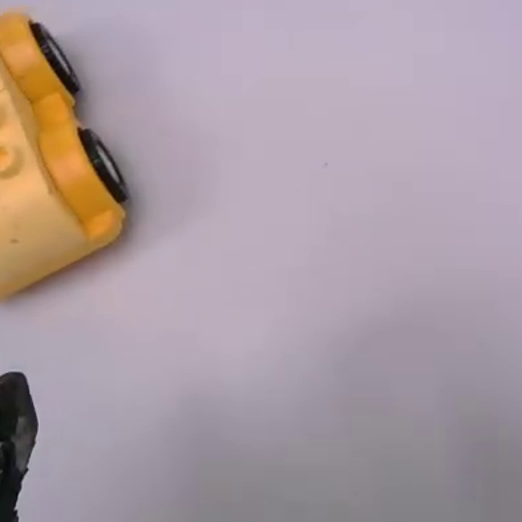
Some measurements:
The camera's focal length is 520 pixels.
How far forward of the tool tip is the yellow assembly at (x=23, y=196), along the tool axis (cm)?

6.0 centimeters

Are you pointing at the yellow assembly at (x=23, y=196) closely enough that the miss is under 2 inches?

no

